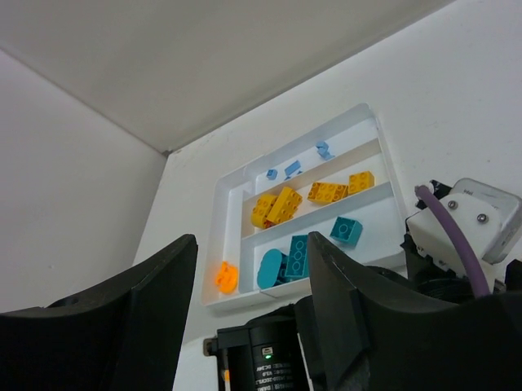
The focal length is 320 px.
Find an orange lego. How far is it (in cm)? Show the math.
Pixel: (227, 276)
Endpoints: (222, 291), (232, 266)
Size in pixels = √((232 - 222)² + (291 - 266)²) = 27 px
True size ≈ 4.8 cm
Distance from the camera = focal length · true size / size in pixels = 320 · 4.8 / 27 = 56.9 cm
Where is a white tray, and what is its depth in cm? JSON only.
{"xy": [352, 134], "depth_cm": 53.6}
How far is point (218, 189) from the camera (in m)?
0.673
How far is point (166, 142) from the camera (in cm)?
103.7
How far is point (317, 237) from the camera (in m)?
0.134
